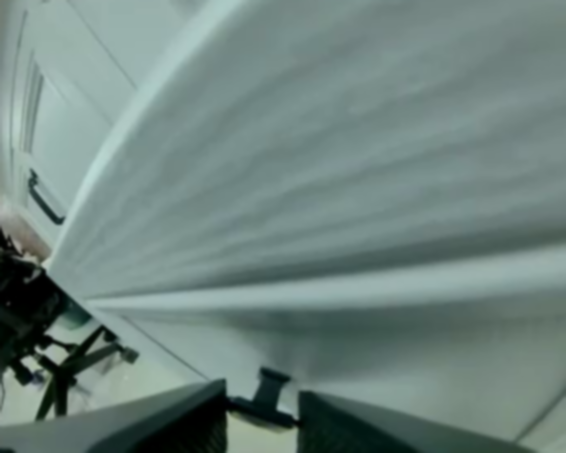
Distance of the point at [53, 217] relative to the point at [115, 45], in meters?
0.351
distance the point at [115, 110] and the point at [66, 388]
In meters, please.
1.079
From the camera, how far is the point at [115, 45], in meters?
0.142
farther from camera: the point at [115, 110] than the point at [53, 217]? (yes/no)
no
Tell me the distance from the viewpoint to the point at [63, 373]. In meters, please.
0.652
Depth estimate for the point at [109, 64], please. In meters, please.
0.153
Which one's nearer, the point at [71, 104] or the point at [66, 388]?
point at [71, 104]
